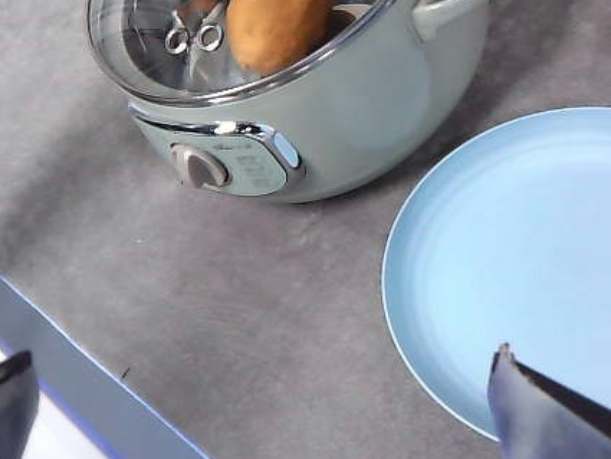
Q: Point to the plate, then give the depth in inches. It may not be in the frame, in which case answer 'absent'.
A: (x=571, y=262), 14.8 inches
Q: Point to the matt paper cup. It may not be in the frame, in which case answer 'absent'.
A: absent
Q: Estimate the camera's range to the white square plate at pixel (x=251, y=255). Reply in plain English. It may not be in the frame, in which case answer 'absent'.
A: absent
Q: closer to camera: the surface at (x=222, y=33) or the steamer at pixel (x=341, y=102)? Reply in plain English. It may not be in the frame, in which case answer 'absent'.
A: Pretty sure it's the steamer at pixel (x=341, y=102).
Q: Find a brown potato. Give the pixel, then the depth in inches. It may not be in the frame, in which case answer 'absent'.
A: (x=283, y=6), 16.4 inches
